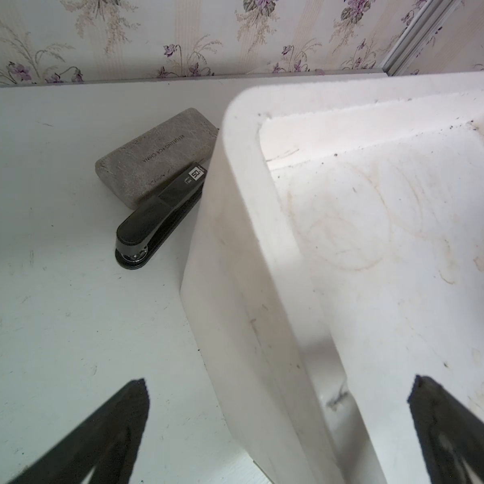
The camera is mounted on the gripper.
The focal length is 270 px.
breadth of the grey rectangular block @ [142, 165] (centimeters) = 6.7
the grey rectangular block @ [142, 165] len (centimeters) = 16.0
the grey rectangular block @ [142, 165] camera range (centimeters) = 33.7
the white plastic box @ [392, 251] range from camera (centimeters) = 15.6
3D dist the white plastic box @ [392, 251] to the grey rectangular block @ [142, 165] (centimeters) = 31.2
